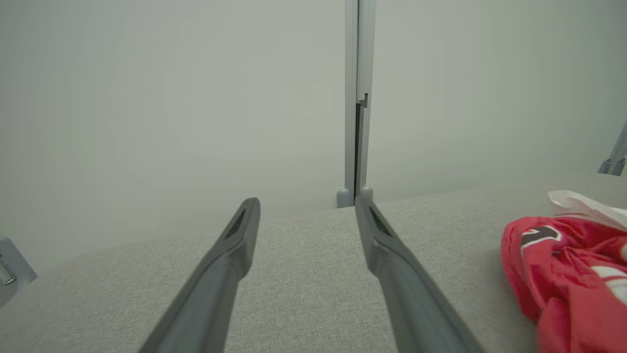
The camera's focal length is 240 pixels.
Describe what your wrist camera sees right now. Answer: My two grey gripper fingers reach in from the bottom of the view, open and with nothing between them. Beyond them is a grey, fabric-like surface with pale panels and a metallic upright post behind it. A crumpled red cloth item with white and dark markings lies at the right, with something white next to it.
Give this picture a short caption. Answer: An open robot gripper over a grey surface, with crumpled red fabric off to one side.
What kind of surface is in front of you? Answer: It is a grey, finely textured surface that looks like fabric, backed by plain pale panels.
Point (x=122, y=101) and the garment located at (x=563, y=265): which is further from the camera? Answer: Point (x=122, y=101).
